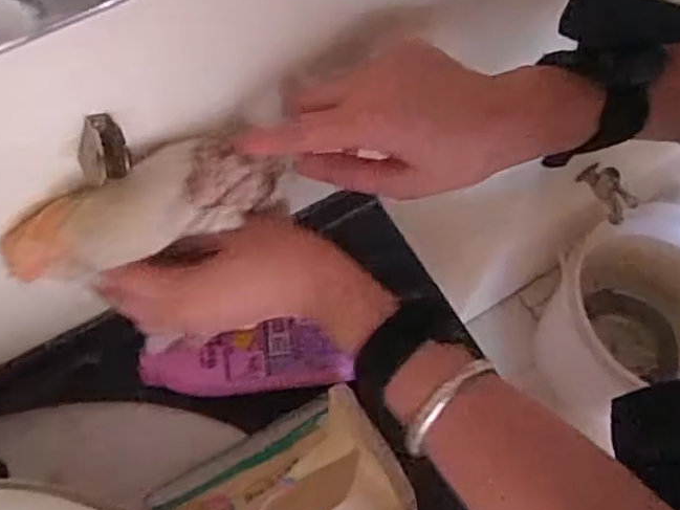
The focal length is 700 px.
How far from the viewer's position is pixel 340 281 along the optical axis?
387 millimetres

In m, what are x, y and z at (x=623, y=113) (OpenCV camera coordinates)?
(0.148, -0.074, 0.351)

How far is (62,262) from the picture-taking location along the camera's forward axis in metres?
0.368

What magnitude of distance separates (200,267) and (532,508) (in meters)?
0.199

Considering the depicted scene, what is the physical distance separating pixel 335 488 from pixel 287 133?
0.218m

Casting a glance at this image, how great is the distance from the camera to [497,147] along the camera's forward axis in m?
0.349

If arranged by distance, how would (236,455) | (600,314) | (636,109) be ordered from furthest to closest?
(600,314), (236,455), (636,109)

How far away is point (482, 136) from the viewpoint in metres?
0.344

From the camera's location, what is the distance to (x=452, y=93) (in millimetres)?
341

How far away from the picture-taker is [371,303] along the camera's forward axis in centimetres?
38.7

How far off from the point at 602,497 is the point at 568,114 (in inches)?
7.16

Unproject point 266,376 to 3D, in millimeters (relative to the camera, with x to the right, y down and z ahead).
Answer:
(-51, 84, 514)

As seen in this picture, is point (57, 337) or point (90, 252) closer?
point (90, 252)

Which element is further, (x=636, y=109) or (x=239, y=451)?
(x=239, y=451)

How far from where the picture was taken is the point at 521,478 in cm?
33.2

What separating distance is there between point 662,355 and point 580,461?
1.026 meters

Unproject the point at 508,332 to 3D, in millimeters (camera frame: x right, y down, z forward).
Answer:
(328, 147, 1366)

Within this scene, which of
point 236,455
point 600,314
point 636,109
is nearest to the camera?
point 636,109

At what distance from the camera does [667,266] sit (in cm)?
127.7

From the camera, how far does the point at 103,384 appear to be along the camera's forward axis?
54.6 cm

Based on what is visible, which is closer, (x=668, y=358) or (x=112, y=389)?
(x=112, y=389)

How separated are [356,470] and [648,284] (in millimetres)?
993

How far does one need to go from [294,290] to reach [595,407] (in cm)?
104.3
